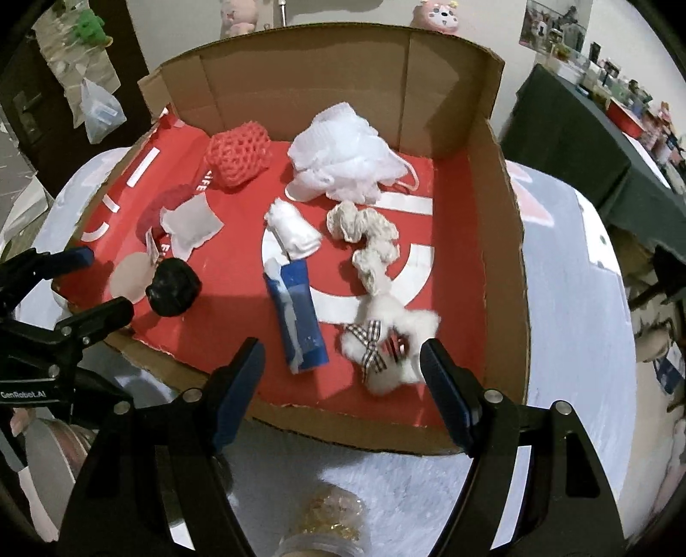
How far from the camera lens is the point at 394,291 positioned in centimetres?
18.5

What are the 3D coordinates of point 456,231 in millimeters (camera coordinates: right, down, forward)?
(93, -34, 197)

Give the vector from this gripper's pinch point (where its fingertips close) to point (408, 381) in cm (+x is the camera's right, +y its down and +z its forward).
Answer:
(3.9, 2.7, 1.4)

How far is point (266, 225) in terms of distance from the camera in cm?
21.7

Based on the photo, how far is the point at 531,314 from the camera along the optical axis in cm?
17.1

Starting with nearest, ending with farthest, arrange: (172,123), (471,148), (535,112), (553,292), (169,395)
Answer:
(169,395) < (553,292) < (471,148) < (172,123) < (535,112)

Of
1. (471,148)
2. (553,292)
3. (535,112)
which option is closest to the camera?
(553,292)

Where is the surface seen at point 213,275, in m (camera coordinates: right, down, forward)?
(-0.102, 0.001, 0.195)

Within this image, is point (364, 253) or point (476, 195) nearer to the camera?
point (364, 253)

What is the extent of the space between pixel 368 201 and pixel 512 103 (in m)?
1.13

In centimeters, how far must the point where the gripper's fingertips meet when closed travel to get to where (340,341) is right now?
4.1

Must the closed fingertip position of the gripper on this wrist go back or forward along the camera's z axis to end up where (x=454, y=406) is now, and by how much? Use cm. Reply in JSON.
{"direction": "back", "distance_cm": 5.7}

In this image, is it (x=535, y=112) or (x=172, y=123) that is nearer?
(x=172, y=123)

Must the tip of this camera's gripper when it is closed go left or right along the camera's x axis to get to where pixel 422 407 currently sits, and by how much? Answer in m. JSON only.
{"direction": "right", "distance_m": 0.049}

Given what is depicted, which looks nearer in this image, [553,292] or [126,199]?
[553,292]

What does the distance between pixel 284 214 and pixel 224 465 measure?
188 millimetres

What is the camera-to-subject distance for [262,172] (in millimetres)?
251

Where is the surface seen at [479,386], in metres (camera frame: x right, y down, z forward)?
(0.047, 0.038, 0.074)

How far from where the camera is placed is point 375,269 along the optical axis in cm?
16.3

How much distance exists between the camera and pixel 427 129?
22.4cm

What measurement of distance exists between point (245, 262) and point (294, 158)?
0.301 feet

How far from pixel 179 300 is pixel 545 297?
11.57 inches

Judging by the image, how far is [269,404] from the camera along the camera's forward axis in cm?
13.4

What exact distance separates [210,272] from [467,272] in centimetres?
19.6

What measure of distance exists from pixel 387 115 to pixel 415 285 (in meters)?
0.17

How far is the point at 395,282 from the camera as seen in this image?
0.19 metres

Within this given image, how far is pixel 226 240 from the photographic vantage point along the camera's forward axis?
8.31 inches
